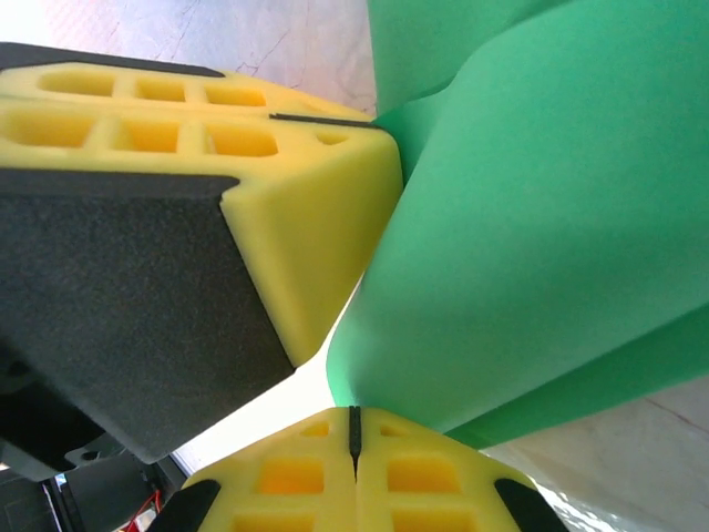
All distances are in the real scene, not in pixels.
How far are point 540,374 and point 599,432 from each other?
1.9 cm

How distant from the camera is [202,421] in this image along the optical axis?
0.073 metres

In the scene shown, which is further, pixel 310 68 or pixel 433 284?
pixel 310 68

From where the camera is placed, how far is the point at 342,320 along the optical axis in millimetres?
86

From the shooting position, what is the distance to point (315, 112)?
0.076 m

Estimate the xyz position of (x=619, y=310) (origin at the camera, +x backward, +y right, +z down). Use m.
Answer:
(-0.053, 0.033, 0.005)

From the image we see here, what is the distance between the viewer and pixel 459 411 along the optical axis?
7.5cm

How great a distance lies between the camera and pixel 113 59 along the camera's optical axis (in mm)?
80

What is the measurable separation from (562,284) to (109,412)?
66mm

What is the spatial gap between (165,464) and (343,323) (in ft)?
1.079

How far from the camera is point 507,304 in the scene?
59 millimetres

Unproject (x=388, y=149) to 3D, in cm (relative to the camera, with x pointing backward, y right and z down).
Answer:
(-7.4, 0.7, -2.0)

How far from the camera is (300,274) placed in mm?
62

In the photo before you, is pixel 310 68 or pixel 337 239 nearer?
pixel 337 239

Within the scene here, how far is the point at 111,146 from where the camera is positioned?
2.14 inches

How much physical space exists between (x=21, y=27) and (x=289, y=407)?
342mm

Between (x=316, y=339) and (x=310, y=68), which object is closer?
(x=316, y=339)
